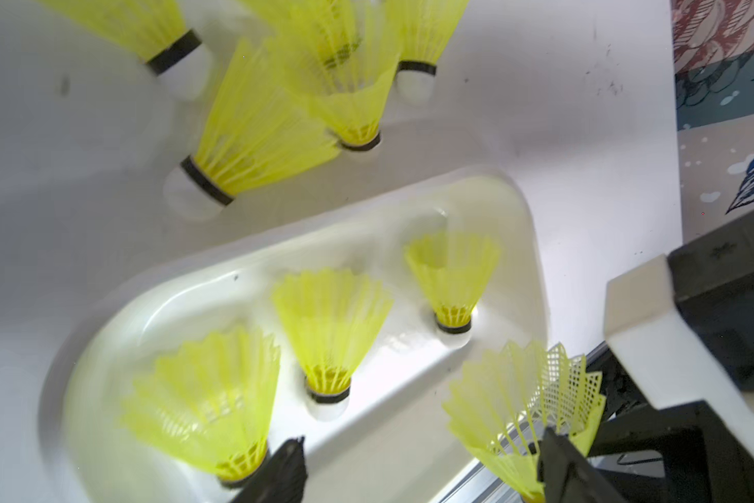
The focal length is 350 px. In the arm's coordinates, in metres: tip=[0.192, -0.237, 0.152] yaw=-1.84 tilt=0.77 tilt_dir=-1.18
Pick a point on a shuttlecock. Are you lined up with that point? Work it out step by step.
Shuttlecock: at (317, 318)
Where the gripper would land if it went straight down: (301, 353)
Offset right in the picture ≈ 0.008 m
Offset up in the picture ≈ 0.018 m
Picture right, in the arm's axes = (cos(yaw), sin(yaw)) = (cos(-1.84), sin(-1.84)) = (-0.266, -0.964)
Picture up, in the arm's axes = (-sin(yaw), cos(yaw)) = (0.964, -0.266)
Move = offset right × picture right + offset up × picture up = 0.008 × (-0.266, -0.964) + 0.018 × (0.964, -0.266) = (0.015, -0.013) m
Goal = tip + move = (0.192, -0.237) + (0.015, -0.013) = (0.207, -0.250) m
Distance to move = √(0.015² + (-0.013)²) = 0.01985 m
Lined up (within 0.02 m)? 0.01985 < 0.02, so yes
